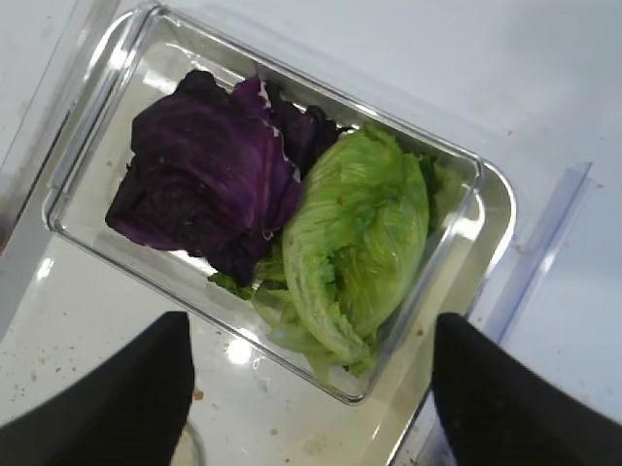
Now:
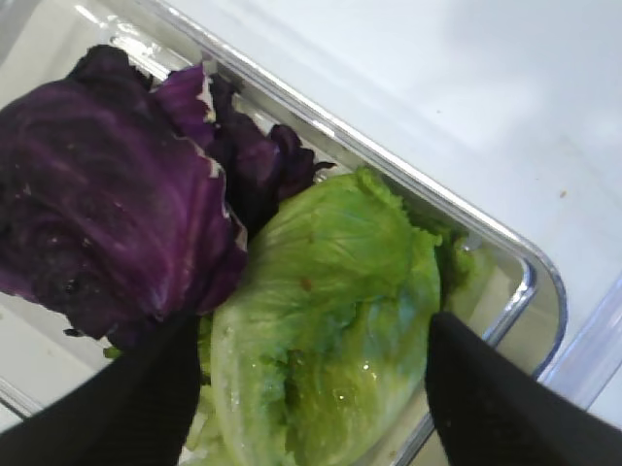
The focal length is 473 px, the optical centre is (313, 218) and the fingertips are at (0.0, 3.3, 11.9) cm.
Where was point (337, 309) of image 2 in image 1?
[362, 213]
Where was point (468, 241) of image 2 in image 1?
[441, 159]
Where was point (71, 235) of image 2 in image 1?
[189, 188]
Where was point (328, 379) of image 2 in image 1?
[362, 264]
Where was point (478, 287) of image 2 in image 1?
[451, 187]
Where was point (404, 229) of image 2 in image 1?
[398, 155]
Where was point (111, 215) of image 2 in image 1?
[215, 167]
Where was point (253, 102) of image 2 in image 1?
[292, 96]
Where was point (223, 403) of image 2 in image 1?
[295, 287]
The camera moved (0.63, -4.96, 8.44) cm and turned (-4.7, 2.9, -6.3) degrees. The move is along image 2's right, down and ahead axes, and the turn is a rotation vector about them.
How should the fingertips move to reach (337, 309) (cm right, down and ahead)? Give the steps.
Match in image 1: (362, 213)
Lens distortion: small
Without the rotation = (362, 213) rotated by (4.7, -2.9, 6.3) degrees = (340, 178)
Parallax in y = 178 - 309 = -131 px
Pixels from centre = 178 - 218 = -40 px
Depth = (focal length * move down - pixels from centre * move ahead) / parallax = (473 * (-4.96) - (-40) * 8.44) / (-131) = (-2346.08 - (-337.6)) / (-131) = -2008.48 / (-131) = 15.3 cm
Right of the camera = (x - centre x) * depth / focal length = (337 - 313) * 15.3 / 473 = 0.8 cm
Down from the camera = (y - centre y) * depth / focal length = (309 - 218) * 15.3 / 473 = 2.9 cm
Offset = (right, down, depth) - fingertips = (0.8, 2.9, 15.3) - (0.0, 3.3, 11.9) = (0.8, -0.4, 3.4) cm
Between the fingers? no
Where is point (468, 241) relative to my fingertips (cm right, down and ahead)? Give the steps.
Match in image 1: (441, 159)
Lens distortion: small
Without the rotation = (441, 159) rotated by (4.7, -2.9, 6.3) degrees = (425, 133)
Parallax in y = 133 - 241 = -108 px
Pixels from centre = 133 - 218 = -85 px
Depth = (focal length * move down - pixels from centre * move ahead) / parallax = (473 * (-4.96) - (-85) * 8.44) / (-108) = (-2346.08 - (-717.4)) / (-108) = -1628.68 / (-108) = 15.1 cm
Right of the camera = (x - centre x) * depth / focal length = (468 - 313) * 15.1 / 473 = 4.9 cm
Down from the camera = (y - centre y) * depth / focal length = (241 - 218) * 15.1 / 473 = 0.7 cm
Offset = (right, down, depth) - fingertips = (4.9, 0.7, 15.1) - (0.0, 3.3, 11.9) = (4.9, -2.6, 3.2) cm
Between the fingers? no
